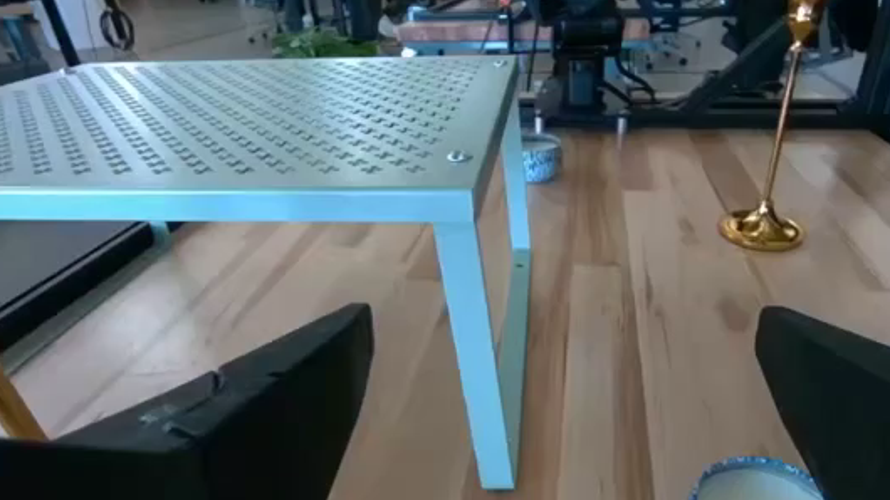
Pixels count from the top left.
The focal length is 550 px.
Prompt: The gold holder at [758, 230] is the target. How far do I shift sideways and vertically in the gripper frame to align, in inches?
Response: Right 7.3 in and down 3.3 in

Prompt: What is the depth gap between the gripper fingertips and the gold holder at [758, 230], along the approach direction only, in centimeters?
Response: 32.8 cm

